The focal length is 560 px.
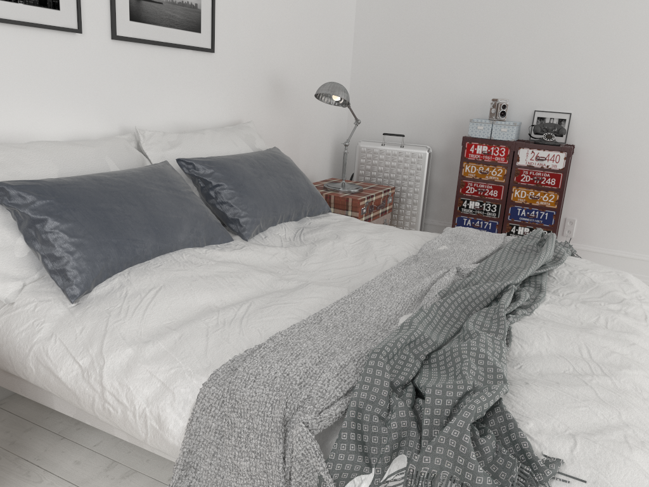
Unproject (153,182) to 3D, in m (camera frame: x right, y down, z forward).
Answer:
(-0.65, -0.23, 2.15)

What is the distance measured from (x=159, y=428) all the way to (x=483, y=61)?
3.75 metres

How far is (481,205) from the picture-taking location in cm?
420

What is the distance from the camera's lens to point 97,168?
2.14 m

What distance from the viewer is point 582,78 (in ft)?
13.0

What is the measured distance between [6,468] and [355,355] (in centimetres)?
122

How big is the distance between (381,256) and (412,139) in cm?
247

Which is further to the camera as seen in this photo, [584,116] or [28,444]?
[584,116]

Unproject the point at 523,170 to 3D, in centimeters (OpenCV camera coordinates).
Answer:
(142, -52, 401)

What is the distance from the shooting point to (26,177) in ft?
6.17

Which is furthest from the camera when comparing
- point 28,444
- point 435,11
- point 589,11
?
point 435,11

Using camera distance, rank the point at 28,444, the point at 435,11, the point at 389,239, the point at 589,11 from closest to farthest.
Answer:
the point at 28,444 < the point at 389,239 < the point at 589,11 < the point at 435,11

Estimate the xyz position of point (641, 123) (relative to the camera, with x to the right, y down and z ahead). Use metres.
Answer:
(2.18, -0.82, 3.87)

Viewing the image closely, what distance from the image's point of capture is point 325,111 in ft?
14.6

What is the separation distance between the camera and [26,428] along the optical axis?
197 cm

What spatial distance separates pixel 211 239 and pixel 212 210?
1.09 ft

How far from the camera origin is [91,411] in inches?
59.2

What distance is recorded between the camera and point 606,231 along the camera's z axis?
4113mm

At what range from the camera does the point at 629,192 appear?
3990mm

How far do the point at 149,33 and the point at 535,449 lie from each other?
242 cm

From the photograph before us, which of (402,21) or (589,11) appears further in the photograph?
(402,21)

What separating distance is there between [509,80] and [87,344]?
12.0 ft

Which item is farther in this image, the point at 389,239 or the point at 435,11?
the point at 435,11
